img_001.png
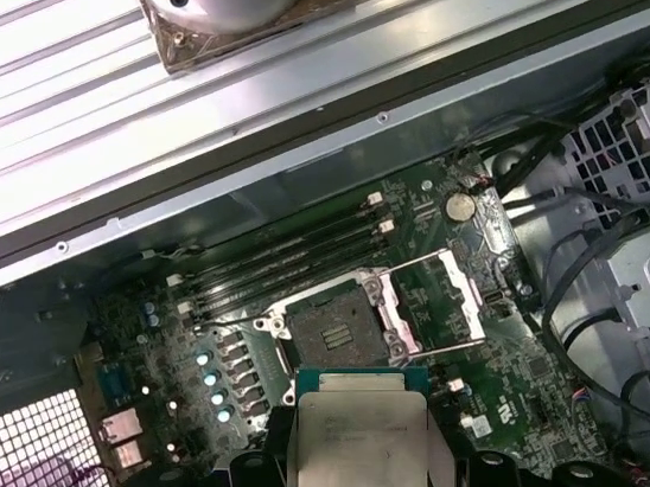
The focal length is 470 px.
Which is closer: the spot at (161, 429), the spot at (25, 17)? Closer: the spot at (161, 429)
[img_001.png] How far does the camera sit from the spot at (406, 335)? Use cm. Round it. Looks like 31 centimeters.
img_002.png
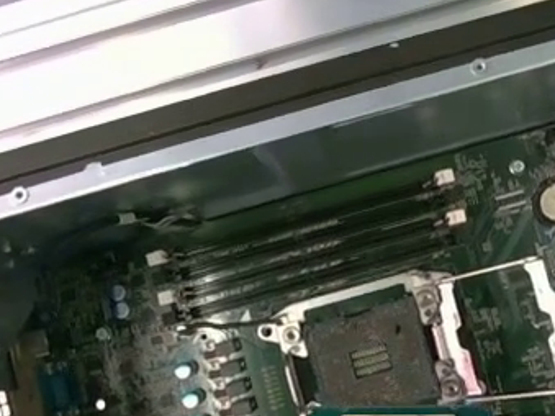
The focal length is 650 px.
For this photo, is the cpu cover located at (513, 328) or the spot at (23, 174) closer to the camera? Looks like the spot at (23, 174).
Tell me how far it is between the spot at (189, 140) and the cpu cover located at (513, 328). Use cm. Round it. That's roughly 20 centimeters.
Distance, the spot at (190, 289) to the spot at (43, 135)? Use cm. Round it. I'd say 13 centimeters.
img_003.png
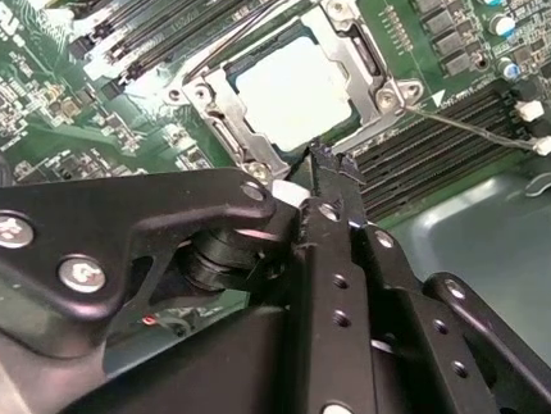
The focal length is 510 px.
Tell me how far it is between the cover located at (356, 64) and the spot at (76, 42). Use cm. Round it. Estimated: 12 centimeters.
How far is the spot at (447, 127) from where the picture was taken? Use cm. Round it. The depth is 24 centimeters.
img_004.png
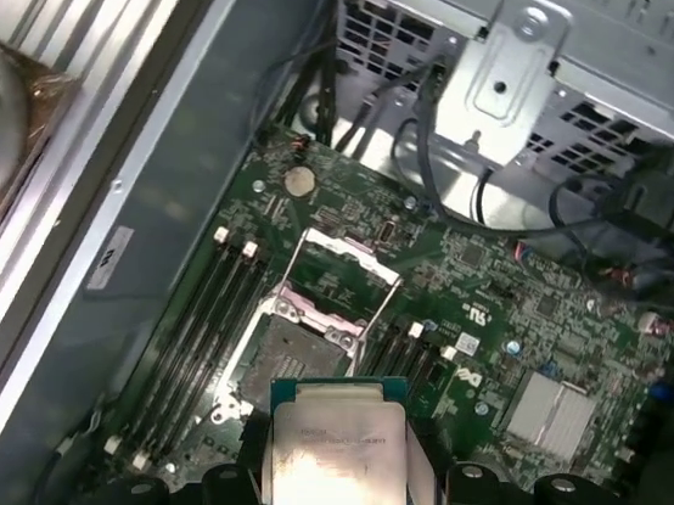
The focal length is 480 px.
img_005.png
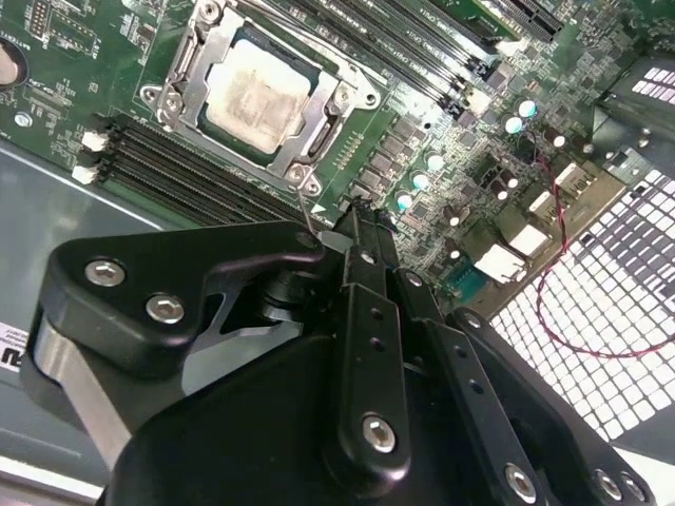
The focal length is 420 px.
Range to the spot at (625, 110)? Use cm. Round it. Around 19 centimeters.
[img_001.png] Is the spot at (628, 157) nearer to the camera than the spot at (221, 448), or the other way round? It looks like the spot at (628, 157) is nearer.
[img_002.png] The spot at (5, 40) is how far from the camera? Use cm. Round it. That's 40 centimeters.
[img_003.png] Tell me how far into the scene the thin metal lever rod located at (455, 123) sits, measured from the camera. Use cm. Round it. I'd say 24 centimeters.
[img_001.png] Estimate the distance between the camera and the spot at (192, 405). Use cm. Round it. 33 centimeters or so.
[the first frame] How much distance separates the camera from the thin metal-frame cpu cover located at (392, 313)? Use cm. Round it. About 32 centimeters.
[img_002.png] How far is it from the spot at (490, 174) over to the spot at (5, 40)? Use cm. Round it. Looks like 28 centimeters.
